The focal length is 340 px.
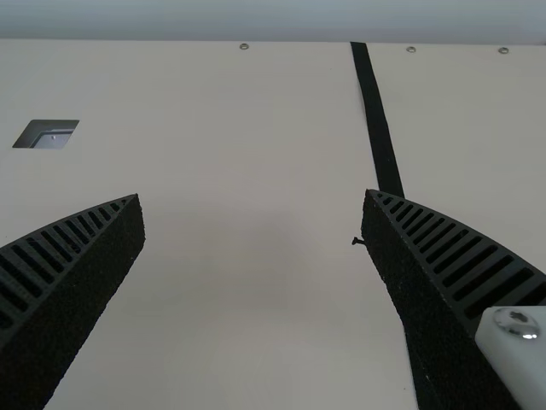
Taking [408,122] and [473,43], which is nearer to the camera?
[408,122]

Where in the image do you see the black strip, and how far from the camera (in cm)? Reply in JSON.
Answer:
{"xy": [375, 111], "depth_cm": 42.5}

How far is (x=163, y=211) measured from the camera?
333mm

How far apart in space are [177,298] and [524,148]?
0.41 meters

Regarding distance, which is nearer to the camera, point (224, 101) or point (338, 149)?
point (338, 149)

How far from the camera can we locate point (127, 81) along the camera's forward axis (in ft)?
1.54

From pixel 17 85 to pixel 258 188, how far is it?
1.280 ft

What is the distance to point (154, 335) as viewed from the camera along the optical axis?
0.26m

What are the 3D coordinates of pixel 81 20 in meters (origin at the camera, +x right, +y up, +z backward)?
(-0.323, 0.310, -0.557)

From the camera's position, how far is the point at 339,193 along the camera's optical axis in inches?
13.62

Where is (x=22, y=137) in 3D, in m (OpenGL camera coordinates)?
(-0.303, 0.080, -0.400)

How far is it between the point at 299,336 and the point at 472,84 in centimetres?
42.3

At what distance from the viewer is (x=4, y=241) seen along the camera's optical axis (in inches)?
12.36

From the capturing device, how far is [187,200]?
0.34 m

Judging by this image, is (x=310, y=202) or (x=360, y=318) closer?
(x=360, y=318)

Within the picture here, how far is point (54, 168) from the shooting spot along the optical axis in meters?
0.37

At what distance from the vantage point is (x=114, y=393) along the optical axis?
0.24m

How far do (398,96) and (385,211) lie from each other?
393mm
